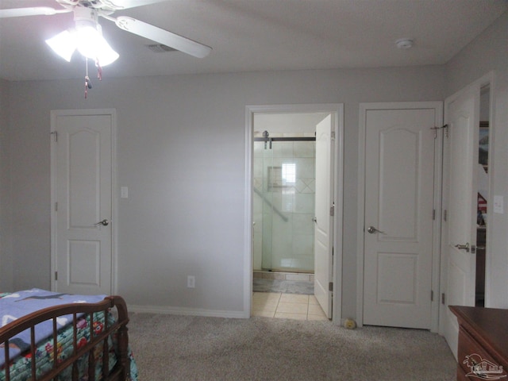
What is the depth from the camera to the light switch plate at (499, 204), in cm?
182.2
